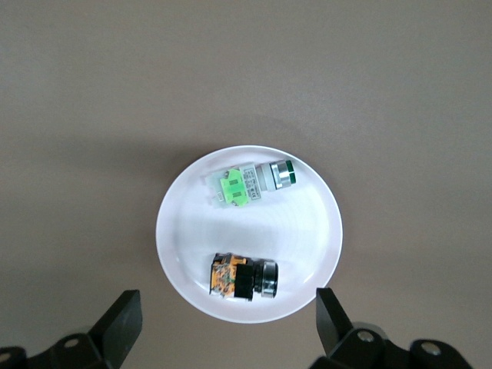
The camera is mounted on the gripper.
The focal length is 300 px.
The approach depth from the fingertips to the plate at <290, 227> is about 15cm.
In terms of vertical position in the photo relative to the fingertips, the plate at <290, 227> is further up.
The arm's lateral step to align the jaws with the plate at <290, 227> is 6cm right.
